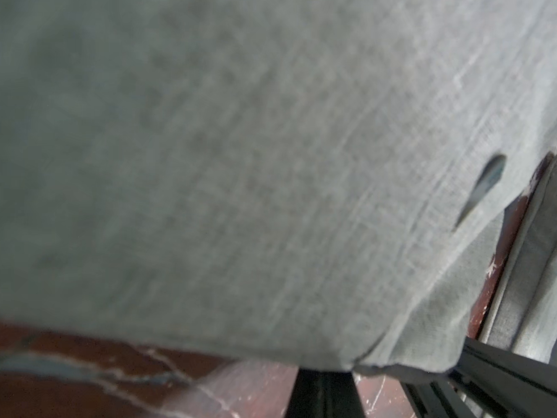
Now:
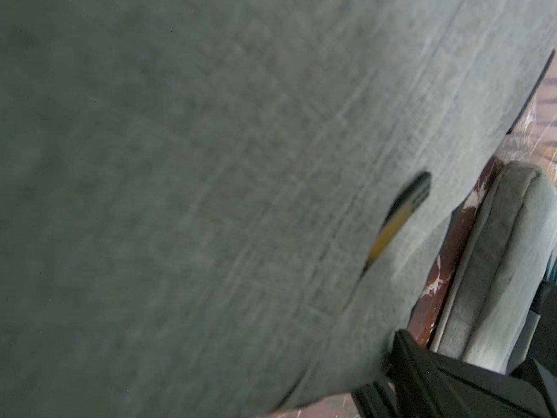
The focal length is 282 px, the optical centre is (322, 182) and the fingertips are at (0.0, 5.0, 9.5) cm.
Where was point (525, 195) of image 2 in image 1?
out of view
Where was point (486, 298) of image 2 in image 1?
[540, 282]
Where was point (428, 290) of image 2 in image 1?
[485, 273]
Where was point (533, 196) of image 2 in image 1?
out of view
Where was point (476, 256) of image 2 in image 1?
[529, 243]
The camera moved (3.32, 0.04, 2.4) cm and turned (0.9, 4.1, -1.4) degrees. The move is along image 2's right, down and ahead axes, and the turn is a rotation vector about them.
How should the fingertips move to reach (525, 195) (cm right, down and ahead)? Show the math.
Match in image 1: out of view, so can't triangulate
Estimated depth: about 20.4 cm
Right of the camera = (x - centre x) * depth / focal length = (525 - 322) * 20.4 / 282 = 14.7 cm
Down from the camera = (y - centre y) * depth / focal length = (195 - 182) * 20.4 / 282 = 0.9 cm
From the fingertips = (right, down, depth) - fingertips = (14.7, 0.9, 20.4) - (0.0, 5.0, 9.5) = (14.7, -4.1, 10.9) cm
Between the fingers? no
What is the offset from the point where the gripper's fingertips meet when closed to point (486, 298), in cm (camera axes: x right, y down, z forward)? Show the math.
Match in image 1: (540, 282)
Lens distortion: small
Corrected for the turn = (540, 282) rotated by (-0.9, -4.1, 1.4) degrees = (508, 287)
Parallax in x = 508 - 486 = 22 px
Pixels from centre = 508 - 322 = 186 px
Depth = (focal length * move right - pixels from centre * move ahead) / parallax = (282 * 3.32 - 186 * 2.4) / 22 = (936.24 - 446.4) / 22 = 489.84 / 22 = 22.3 cm
Right of the camera: about 13.0 cm
Down from the camera: about 8.6 cm
From the fingertips = (right, down, depth) - fingertips = (13.0, 8.6, 22.3) - (0.0, 5.0, 9.5) = (13.0, 3.6, 12.8) cm
Between the fingers? no
